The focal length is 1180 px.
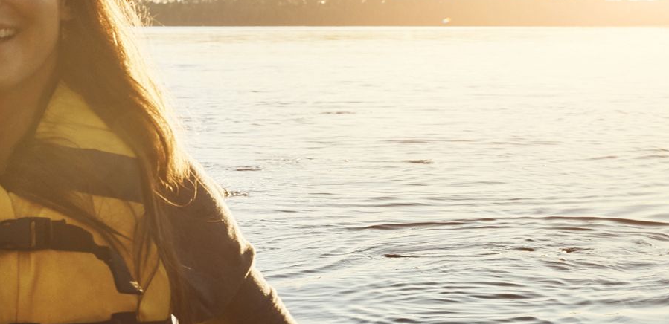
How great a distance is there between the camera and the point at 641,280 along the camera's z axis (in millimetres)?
8176

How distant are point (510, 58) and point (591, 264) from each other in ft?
143

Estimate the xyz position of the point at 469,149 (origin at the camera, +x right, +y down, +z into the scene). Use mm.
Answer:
(1861, -165, 16262)

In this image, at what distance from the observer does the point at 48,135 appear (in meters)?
2.30

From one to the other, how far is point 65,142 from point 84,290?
298 mm

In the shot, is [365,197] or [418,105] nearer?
[365,197]

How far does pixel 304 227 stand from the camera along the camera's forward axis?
34.7ft

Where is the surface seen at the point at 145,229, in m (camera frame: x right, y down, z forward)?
(-0.37, 0.13, 2.30)

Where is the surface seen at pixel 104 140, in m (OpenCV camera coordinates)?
(-0.46, -0.04, 2.35)

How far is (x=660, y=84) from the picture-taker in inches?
1234

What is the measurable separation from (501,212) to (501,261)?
2.12m

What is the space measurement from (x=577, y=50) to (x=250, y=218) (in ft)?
180

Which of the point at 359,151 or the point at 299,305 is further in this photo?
the point at 359,151

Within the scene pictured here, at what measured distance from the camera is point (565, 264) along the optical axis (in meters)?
8.78

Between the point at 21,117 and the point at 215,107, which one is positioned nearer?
the point at 21,117

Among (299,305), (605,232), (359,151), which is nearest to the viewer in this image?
(299,305)

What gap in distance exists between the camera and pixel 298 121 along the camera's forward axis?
21.9 meters

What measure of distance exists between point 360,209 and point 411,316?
4.09 metres

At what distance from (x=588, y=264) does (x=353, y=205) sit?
133 inches

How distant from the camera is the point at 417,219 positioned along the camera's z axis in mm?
10695

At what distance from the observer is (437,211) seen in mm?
11112

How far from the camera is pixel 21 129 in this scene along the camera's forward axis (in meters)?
2.38

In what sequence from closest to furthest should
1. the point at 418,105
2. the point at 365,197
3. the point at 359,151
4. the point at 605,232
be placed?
the point at 605,232, the point at 365,197, the point at 359,151, the point at 418,105
